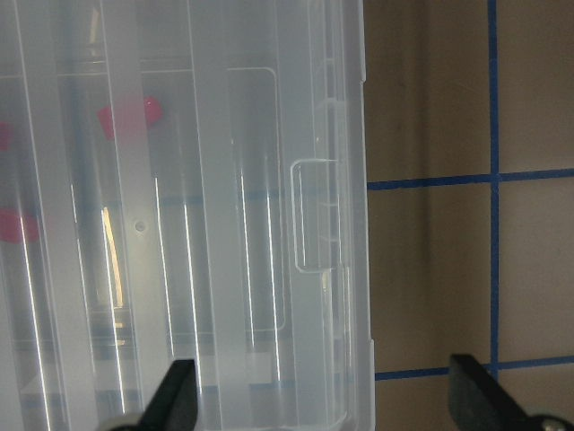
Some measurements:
Relative to the camera, pixel x=268, y=80 sits at a depth of 380 millimeters.
The distance between the camera and pixel x=526, y=339 comes out to 529 millimeters.
In camera coordinates, pixel x=447, y=121 has a depth of 489 millimeters.
Straight-line distance, pixel x=526, y=339 to pixel x=388, y=194: 261 millimeters.
The camera is separated from pixel x=388, y=194 by 498 millimeters.
In this image, the depth of pixel x=384, y=88 is roughly 482 millimeters.
